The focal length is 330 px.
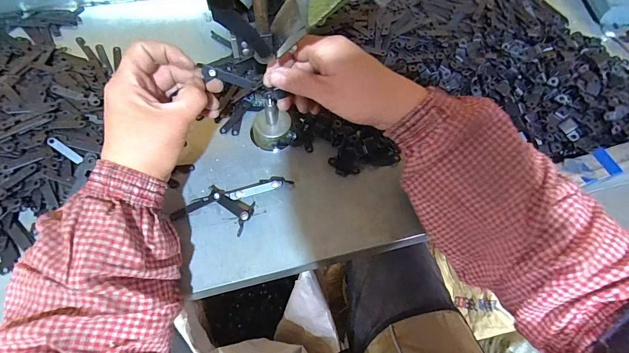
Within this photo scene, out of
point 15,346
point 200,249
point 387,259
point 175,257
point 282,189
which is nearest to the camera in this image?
point 15,346

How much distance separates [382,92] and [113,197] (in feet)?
0.735

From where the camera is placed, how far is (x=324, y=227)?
1.069 feet

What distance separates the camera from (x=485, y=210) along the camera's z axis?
26.6 cm

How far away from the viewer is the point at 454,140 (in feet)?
0.840

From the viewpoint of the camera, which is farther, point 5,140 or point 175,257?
point 5,140

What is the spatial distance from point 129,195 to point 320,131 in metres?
0.197

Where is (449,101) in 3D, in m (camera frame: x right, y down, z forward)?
(0.107, -0.060, 0.265)

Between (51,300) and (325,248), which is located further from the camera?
(325,248)

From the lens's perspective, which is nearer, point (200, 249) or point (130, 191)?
point (130, 191)

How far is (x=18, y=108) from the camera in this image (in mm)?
331

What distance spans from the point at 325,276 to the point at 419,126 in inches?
29.12

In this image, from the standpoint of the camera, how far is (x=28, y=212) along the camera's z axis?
12.04 inches

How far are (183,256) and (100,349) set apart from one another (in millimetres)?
95

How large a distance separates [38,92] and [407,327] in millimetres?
520

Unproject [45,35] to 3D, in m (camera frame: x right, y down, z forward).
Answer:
(-0.330, -0.172, 0.407)

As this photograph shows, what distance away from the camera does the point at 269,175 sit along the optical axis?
34.4 centimetres

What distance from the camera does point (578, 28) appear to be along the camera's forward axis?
465mm

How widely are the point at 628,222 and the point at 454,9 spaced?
136.0 centimetres

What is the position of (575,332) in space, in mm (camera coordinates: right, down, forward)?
(194, 116, 247)

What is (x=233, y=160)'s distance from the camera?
1.155 ft

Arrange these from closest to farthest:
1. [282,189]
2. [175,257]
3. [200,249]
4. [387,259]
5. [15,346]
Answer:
[15,346], [175,257], [200,249], [282,189], [387,259]

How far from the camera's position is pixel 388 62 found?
0.394m
